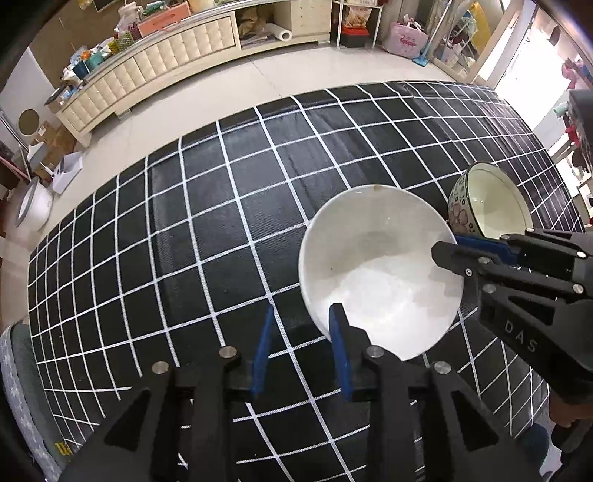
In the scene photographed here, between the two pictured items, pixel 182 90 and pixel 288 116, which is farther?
pixel 182 90

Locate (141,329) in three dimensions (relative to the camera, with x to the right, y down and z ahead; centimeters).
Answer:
(-14.9, 7.5, 16.4)

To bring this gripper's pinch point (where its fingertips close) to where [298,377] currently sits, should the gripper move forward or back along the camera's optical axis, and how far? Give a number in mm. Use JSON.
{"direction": "forward", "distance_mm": 25}

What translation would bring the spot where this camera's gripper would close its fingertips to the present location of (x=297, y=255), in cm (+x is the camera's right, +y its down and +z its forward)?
(-0.2, -2.9, 5.4)

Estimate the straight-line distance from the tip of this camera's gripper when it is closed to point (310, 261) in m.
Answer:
0.03

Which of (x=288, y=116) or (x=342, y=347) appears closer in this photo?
(x=342, y=347)

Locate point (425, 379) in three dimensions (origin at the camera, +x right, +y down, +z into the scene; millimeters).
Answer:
(46, 47, 63)

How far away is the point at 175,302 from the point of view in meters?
0.17

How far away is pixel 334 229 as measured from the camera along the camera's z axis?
0.15 metres

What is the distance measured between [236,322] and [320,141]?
192mm

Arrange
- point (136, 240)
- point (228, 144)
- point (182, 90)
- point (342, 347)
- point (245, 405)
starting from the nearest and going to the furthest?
1. point (342, 347)
2. point (245, 405)
3. point (136, 240)
4. point (228, 144)
5. point (182, 90)

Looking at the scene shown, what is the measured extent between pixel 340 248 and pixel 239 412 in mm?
157

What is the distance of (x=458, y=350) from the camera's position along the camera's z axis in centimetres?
15.6

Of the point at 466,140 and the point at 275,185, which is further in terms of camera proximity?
the point at 466,140

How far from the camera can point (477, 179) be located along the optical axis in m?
0.16

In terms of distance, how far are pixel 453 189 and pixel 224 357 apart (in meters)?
0.21

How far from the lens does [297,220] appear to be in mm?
194

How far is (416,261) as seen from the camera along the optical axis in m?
0.15

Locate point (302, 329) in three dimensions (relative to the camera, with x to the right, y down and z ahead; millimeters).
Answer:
(2, 62, 167)

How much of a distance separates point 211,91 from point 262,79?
26.2 cm

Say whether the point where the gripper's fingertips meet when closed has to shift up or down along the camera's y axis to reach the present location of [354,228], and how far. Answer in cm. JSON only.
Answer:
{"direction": "up", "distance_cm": 4.9}

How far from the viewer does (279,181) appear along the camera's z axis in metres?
0.20

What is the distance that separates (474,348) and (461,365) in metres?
0.02

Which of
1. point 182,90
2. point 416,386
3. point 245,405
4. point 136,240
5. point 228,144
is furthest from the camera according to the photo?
point 182,90

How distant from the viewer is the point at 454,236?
13.6 cm

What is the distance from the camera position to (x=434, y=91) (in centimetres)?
26.3

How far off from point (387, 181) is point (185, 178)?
206 mm
